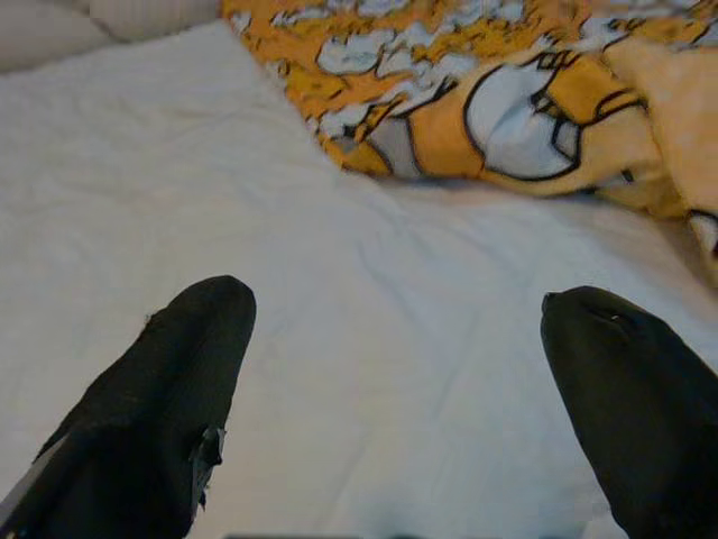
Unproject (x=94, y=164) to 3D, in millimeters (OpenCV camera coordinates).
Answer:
(-332, -134, 569)

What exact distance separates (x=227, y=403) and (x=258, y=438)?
20.8 cm

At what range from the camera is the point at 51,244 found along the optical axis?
45.2cm

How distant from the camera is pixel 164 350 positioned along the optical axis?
0.069m

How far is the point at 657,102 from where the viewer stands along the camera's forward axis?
33.6 cm

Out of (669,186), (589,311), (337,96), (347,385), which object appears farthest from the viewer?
(337,96)

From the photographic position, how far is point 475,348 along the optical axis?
0.303 metres

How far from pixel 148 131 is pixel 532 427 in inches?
23.48

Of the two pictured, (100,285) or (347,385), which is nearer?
(347,385)

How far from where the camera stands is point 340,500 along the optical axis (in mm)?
249

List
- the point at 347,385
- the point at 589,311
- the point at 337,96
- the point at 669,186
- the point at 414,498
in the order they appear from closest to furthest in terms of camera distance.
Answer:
the point at 589,311
the point at 414,498
the point at 347,385
the point at 669,186
the point at 337,96

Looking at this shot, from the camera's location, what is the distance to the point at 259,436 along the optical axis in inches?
10.89

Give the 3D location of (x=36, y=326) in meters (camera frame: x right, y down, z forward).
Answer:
(-0.261, 0.044, 0.368)

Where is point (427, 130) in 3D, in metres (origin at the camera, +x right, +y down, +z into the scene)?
(0.062, -0.129, 0.418)

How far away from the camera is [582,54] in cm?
40.0

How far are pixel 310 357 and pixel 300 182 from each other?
22.3 centimetres

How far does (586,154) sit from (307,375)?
0.927 feet

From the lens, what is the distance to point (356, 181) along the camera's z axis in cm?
46.0

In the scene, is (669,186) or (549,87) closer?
(669,186)

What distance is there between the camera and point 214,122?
614 millimetres

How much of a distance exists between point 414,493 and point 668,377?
21.2cm

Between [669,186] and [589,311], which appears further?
[669,186]

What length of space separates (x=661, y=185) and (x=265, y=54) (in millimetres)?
657
